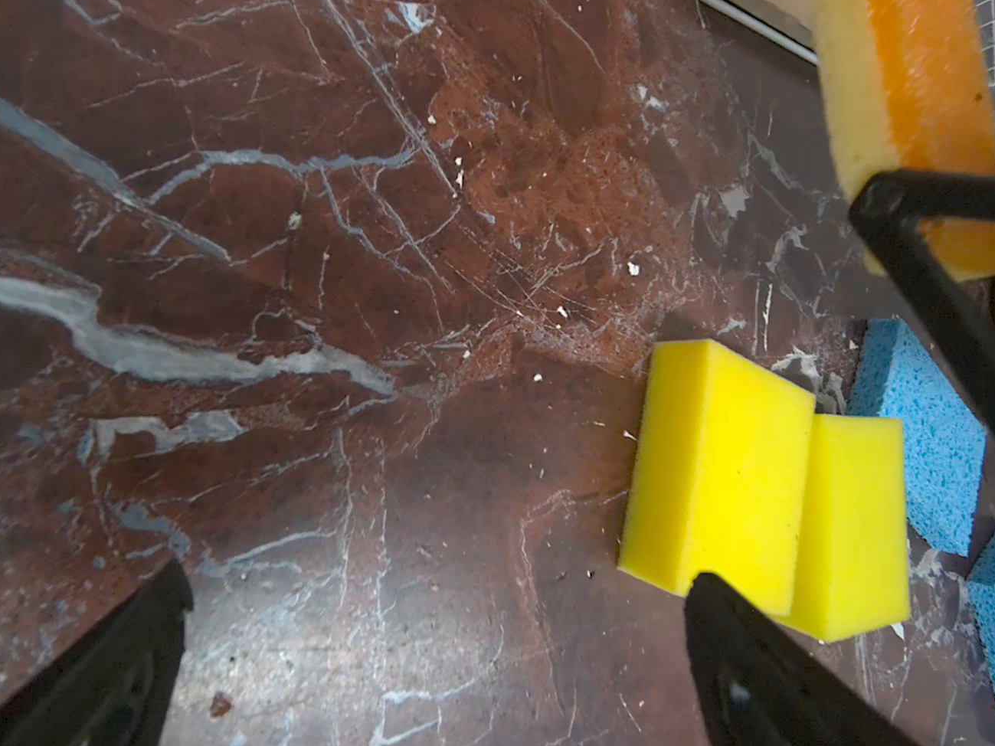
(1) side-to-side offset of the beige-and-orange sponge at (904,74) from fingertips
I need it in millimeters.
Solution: right 139
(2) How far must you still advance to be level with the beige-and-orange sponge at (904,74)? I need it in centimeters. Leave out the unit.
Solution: 9.9
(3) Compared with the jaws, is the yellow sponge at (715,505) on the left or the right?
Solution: right
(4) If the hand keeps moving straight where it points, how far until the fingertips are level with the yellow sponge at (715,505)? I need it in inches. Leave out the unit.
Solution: 3.0
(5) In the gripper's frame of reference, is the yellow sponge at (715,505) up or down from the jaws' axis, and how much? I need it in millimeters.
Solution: down 56
